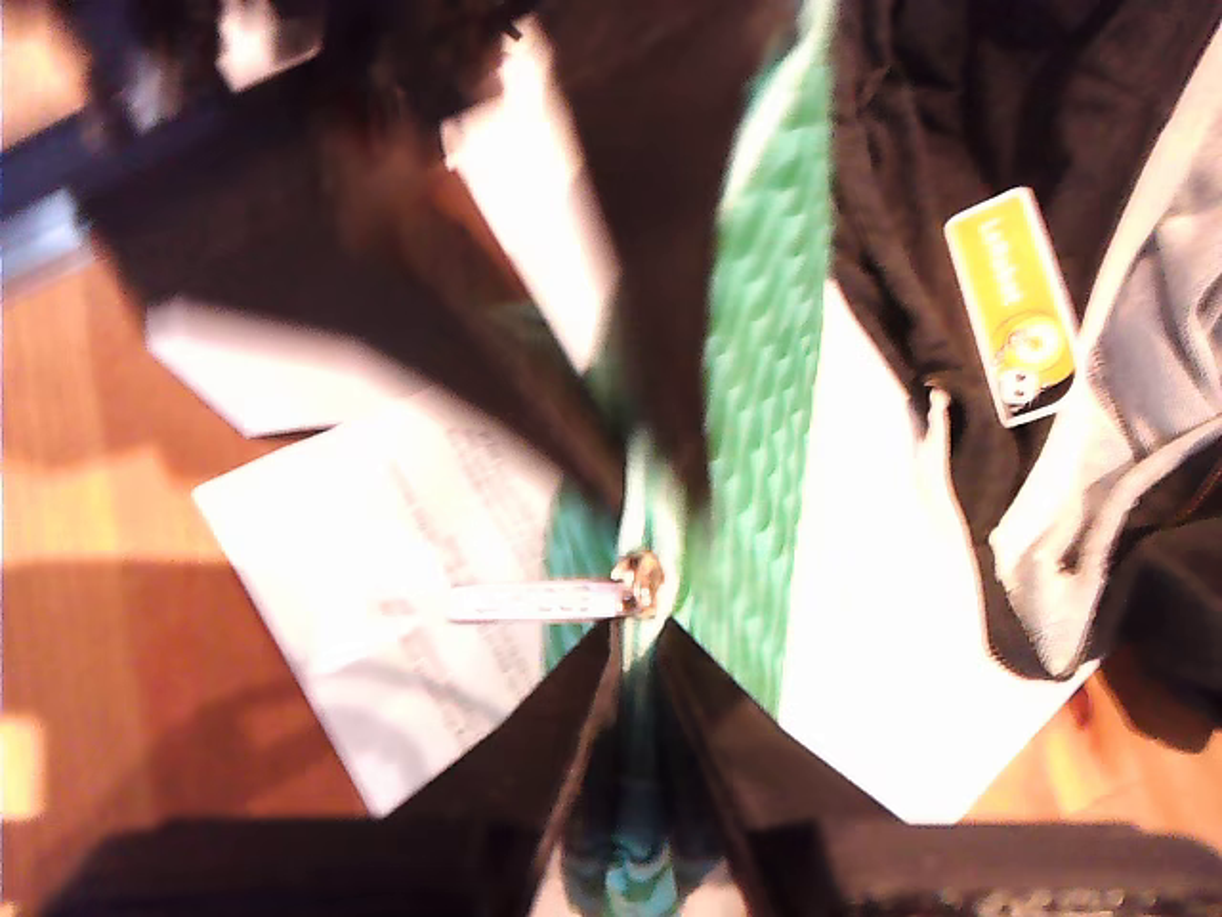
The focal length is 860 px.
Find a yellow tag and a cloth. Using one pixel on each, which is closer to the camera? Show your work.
Yellow tag: at (1014, 306), depth ≈ 36.8 cm
Cloth: at (955, 117), depth ≈ 40.9 cm
Depths: 36.8 < 40.9
Closer to the camera: yellow tag
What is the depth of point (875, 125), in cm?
37.9
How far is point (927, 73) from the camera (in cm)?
39.5
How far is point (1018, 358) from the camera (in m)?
0.36
